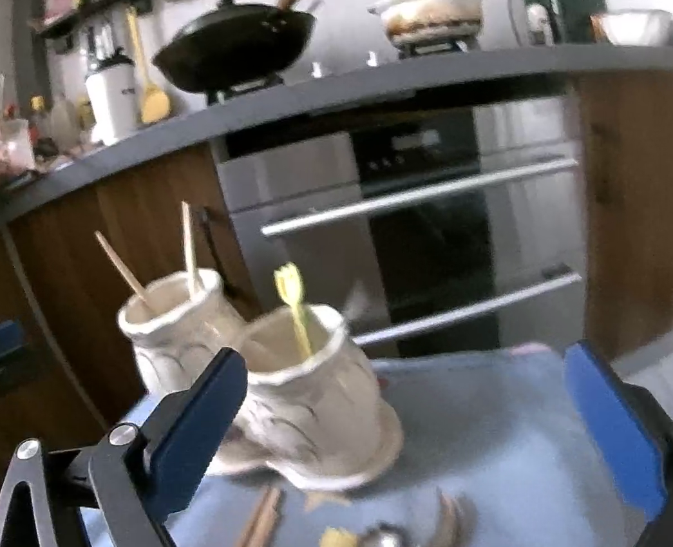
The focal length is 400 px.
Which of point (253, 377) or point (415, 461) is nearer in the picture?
point (253, 377)

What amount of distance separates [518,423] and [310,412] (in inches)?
6.26

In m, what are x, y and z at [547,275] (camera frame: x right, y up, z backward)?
(0.377, -0.009, -0.645)

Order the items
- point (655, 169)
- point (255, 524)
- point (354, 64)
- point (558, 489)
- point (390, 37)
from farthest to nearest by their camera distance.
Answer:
point (354, 64), point (390, 37), point (655, 169), point (255, 524), point (558, 489)

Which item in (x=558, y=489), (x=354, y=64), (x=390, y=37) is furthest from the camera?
(x=354, y=64)

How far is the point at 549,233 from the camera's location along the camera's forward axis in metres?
0.612

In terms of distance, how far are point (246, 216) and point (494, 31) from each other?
0.934 meters

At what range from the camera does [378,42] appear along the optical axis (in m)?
0.974

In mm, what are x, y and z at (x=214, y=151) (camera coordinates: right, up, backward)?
(-185, 175, -549)

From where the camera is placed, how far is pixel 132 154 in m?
0.510

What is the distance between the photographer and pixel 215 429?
9.5cm

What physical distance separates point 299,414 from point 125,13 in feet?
3.957

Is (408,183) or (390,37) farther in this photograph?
(390,37)

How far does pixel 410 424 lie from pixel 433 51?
0.737 m

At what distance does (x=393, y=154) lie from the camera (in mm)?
557

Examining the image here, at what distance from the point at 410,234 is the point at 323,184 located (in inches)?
6.09

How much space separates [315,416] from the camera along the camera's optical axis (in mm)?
222

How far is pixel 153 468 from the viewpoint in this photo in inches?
2.73

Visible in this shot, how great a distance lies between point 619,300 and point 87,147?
104.5 cm

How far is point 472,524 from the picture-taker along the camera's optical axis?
204 mm

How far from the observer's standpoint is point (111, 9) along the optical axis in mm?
840

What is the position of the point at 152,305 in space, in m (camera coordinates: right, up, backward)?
(-0.145, -0.027, -0.286)

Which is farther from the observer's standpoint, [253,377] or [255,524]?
[255,524]
